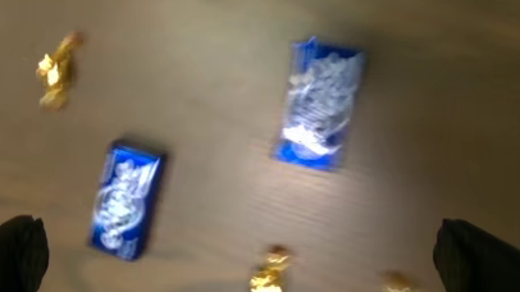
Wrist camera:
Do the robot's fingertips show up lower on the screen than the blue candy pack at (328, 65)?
Yes.
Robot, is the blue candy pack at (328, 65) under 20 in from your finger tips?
Yes.
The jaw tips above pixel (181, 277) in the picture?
Yes.
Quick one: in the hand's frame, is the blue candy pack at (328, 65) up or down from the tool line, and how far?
Down: 1.3 in.
